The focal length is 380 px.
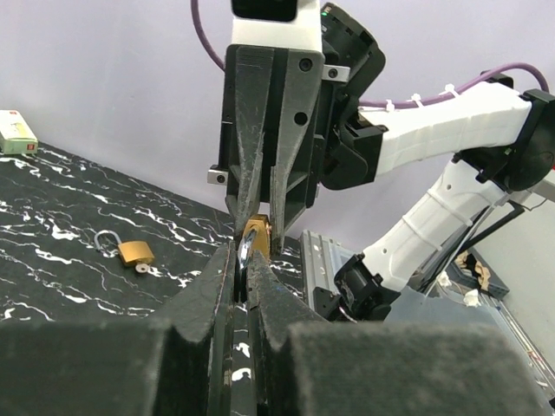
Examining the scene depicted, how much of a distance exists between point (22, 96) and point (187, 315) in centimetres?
85.1

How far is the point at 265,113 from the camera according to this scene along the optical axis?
0.223 m

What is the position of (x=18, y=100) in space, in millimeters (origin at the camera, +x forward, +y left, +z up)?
(723, 531, 222)

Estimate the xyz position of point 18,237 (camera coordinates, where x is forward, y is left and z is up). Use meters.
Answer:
(0.510, 0.375, -0.042)

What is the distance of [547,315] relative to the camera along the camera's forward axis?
8.112 ft

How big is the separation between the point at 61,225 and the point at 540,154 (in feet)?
2.166

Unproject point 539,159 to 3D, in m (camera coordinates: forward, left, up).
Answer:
(0.459, -0.304, 0.057)

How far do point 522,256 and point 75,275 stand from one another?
3.057 m

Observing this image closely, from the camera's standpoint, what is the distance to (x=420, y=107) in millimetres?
404

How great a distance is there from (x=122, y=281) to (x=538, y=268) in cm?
290.9

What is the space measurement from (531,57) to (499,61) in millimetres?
51

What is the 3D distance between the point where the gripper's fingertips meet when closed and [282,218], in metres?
0.066

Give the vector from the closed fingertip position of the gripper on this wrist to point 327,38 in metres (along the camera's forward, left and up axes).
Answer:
(0.147, -0.053, 0.151)

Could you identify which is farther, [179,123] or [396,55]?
[179,123]

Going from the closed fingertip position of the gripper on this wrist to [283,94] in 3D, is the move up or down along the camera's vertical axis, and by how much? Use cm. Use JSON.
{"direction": "up", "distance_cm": 8.6}

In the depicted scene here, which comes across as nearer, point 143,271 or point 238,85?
point 238,85

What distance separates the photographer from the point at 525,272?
271.9 centimetres

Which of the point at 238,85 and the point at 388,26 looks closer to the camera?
the point at 238,85

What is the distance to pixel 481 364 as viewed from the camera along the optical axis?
0.108 feet

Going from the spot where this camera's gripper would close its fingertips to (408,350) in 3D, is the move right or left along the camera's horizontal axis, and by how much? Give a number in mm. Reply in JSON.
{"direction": "right", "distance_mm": 26}

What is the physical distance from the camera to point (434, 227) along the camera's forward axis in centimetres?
52.7

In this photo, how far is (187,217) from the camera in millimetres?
731

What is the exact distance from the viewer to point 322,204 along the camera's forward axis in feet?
2.807

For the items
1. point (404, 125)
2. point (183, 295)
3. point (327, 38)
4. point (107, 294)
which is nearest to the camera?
point (183, 295)

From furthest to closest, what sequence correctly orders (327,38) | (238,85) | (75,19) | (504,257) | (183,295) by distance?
(504,257) > (75,19) > (327,38) > (238,85) > (183,295)

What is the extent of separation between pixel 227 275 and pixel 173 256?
0.539 meters

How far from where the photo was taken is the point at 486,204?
19.61 inches
